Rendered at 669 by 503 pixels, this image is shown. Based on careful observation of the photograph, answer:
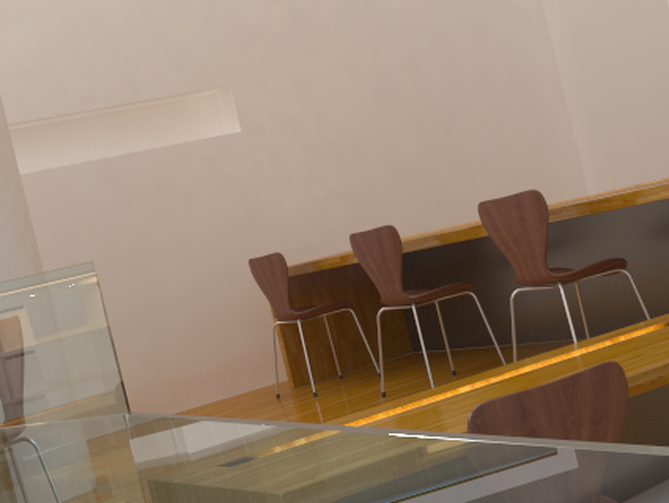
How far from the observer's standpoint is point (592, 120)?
854 cm

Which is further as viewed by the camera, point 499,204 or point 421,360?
point 421,360

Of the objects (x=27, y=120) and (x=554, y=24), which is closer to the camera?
(x=27, y=120)

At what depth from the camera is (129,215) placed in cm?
732

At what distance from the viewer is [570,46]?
28.1 ft

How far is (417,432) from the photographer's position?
1946mm

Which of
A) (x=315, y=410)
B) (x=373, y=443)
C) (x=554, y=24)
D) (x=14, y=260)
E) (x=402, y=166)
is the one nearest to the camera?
(x=373, y=443)

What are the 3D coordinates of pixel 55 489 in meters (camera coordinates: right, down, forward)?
(-0.65, 0.56, 3.28)

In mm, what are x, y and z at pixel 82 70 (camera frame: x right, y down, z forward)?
(-1312, -944, 7284)

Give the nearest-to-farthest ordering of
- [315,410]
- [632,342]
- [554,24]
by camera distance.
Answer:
[632,342]
[315,410]
[554,24]

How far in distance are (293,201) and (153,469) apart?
15.1 feet

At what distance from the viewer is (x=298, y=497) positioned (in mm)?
2402

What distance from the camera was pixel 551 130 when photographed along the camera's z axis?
8.64 meters

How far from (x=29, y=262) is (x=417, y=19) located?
3789 mm

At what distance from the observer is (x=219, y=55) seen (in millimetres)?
7654

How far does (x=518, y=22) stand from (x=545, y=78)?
0.38m

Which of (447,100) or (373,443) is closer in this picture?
(373,443)

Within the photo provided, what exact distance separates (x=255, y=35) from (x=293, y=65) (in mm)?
274

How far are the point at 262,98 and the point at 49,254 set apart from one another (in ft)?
4.92

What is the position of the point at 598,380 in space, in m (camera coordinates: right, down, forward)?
(0.52, 0.25, 2.75)

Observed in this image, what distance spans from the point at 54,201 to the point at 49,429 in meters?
3.99

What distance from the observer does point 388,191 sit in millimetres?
8057

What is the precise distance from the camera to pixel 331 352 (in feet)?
23.6
